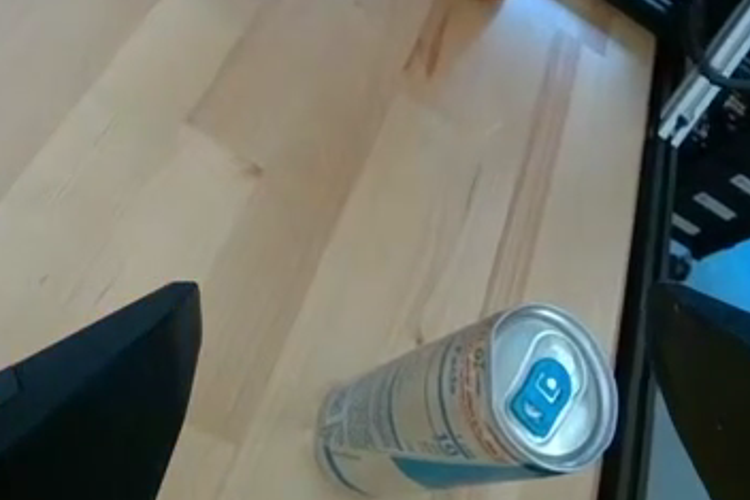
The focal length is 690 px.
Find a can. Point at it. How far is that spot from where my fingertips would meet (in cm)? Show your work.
Where the fingertips would meet: at (421, 310), depth ≈ 11.0 cm
Can: at (469, 409), depth ≈ 21.0 cm
Ahead = object depth - fingertip depth = 21.0 - 11.0 = 10.0 cm
Right of the fingertips ≈ 2.4 cm
Down from the fingertips ≈ 4.8 cm
Total distance = √(ahead² + right² + down²) = √(10.0² + 2.4² + 4.8²) = 11.3 cm
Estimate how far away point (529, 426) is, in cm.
20.5
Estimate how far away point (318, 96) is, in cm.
39.7
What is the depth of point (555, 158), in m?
0.458
